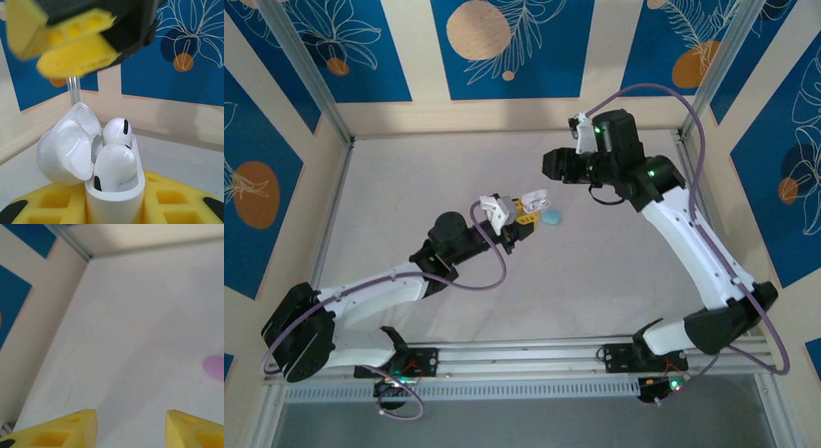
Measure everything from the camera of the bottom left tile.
From the tips of the fingers, how far forward along the approach axis is the pink pebble-like case at 218,366, in millimeters? Answer: 257 millimeters
Should you shift left or right to be lined up with the pink pebble-like case at 218,366? Answer: right
